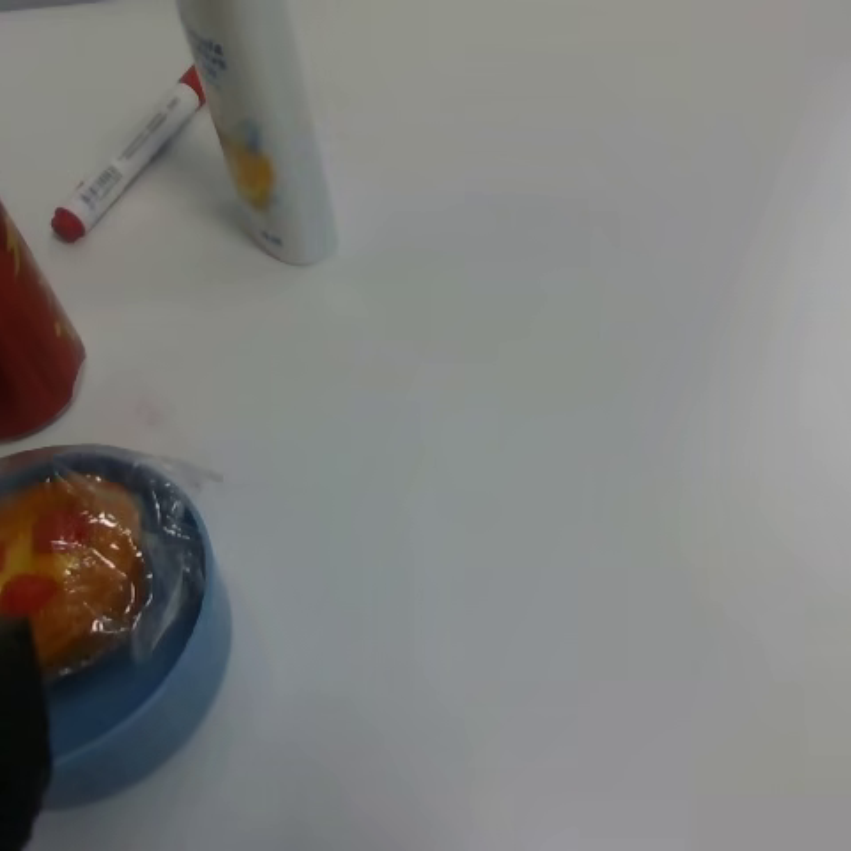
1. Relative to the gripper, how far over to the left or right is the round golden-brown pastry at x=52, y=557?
Left by 0.115 metres
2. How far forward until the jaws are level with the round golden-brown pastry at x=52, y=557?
0.158 metres
